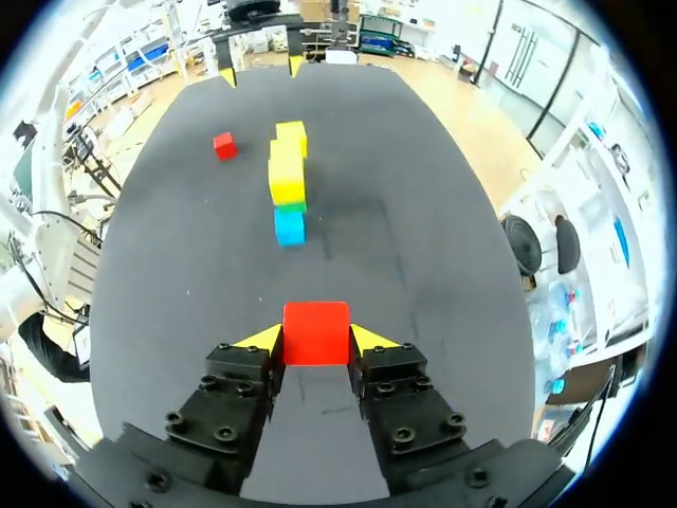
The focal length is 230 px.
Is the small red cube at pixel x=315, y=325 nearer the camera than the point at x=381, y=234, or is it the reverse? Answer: The small red cube at pixel x=315, y=325 is nearer the lens.
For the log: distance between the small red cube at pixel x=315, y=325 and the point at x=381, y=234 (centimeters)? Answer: It's about 18.5 cm.
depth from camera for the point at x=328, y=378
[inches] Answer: 7.7 in, roughly.
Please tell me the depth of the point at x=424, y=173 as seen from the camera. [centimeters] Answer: Estimated at 31.8 cm.
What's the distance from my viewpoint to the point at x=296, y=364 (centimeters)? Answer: 9.6 cm or so.
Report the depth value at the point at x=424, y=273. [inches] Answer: Around 9.7 in.
